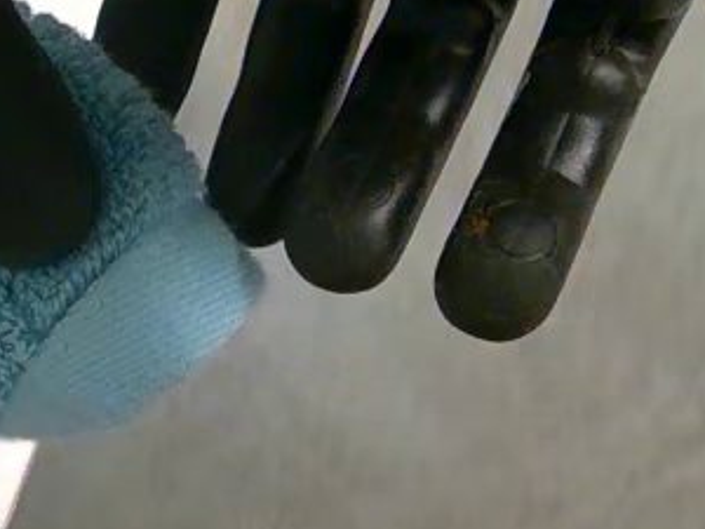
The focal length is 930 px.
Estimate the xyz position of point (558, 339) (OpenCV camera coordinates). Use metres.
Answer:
(0.155, 0.059, 0.739)

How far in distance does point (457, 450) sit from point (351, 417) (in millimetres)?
94

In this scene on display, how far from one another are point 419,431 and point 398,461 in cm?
3.9

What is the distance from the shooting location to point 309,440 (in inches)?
31.49

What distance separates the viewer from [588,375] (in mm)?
754

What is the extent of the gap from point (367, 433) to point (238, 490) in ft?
0.450

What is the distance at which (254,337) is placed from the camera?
75.0 cm

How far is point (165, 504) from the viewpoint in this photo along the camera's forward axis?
33.28 inches

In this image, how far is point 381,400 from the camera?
77.5 centimetres

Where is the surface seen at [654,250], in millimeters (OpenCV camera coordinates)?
(212, -9, 700)

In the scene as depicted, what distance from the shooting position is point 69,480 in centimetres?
83.4

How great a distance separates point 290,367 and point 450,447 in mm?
154

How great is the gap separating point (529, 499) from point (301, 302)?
10.85 inches

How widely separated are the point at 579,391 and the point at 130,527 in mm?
431

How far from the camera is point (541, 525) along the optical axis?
842 mm

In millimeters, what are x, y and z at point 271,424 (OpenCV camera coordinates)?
(-70, 138, 792)

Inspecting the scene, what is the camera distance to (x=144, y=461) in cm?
81.9

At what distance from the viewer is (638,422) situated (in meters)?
0.779
